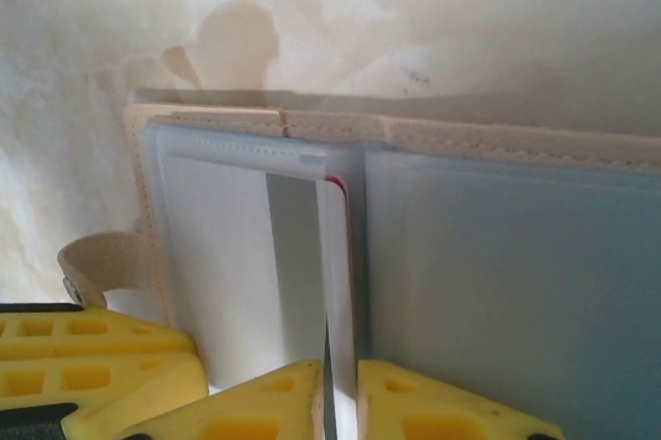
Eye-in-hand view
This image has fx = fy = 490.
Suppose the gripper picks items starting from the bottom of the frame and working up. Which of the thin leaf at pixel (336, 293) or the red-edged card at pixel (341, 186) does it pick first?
the thin leaf
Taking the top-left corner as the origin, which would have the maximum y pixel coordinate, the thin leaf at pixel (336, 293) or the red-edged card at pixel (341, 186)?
the thin leaf
